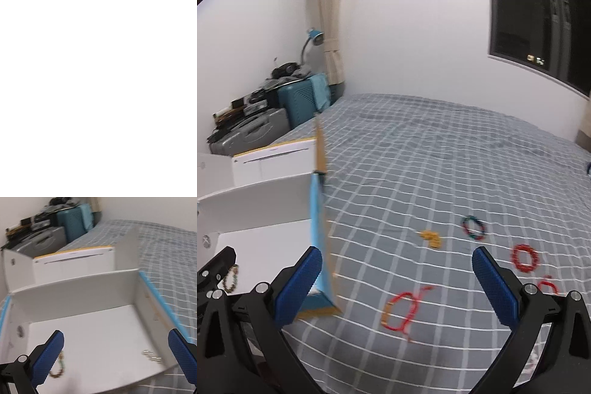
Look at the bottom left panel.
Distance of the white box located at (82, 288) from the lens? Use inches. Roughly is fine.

Roughly 12 inches from the viewpoint.

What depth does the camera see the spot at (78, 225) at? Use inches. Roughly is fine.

Depth: 38 inches.

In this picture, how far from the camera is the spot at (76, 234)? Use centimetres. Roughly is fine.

Roughly 99 centimetres.

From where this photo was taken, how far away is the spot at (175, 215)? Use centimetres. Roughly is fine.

Its depth is about 86 centimetres.

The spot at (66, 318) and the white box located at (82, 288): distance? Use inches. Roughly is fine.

Approximately 4 inches.

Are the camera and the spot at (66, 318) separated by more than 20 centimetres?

Yes

